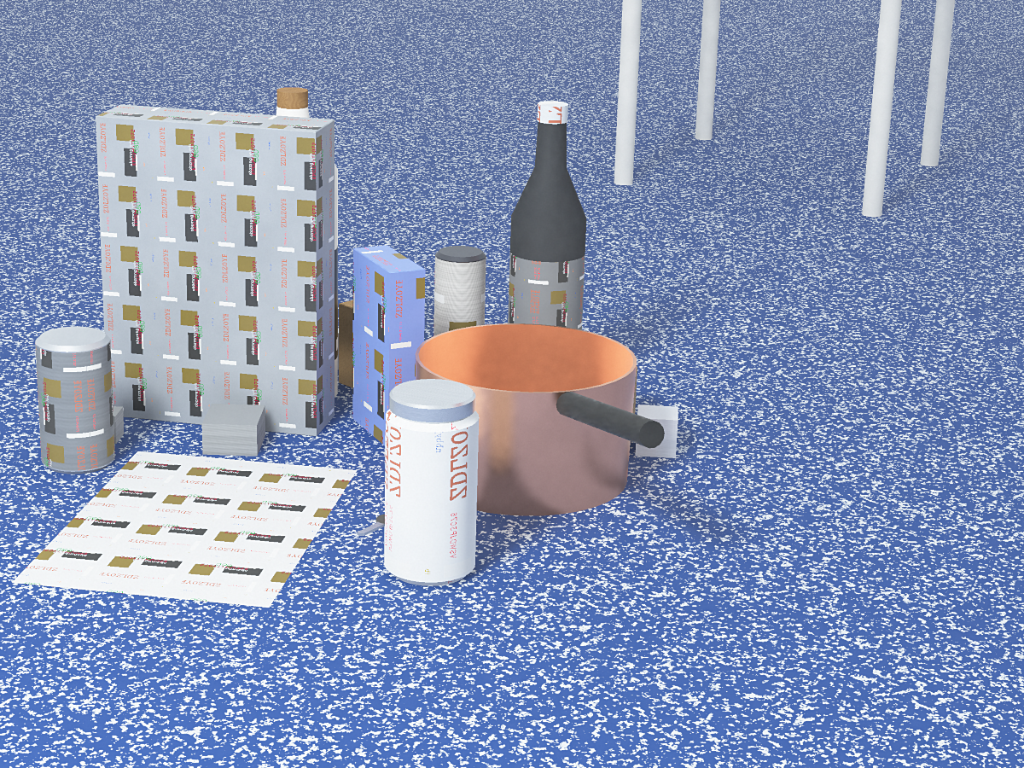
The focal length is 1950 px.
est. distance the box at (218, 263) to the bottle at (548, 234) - 1.1 feet
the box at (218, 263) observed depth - 6.0 feet
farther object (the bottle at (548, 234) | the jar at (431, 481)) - the bottle
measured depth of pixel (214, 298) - 6.1 feet
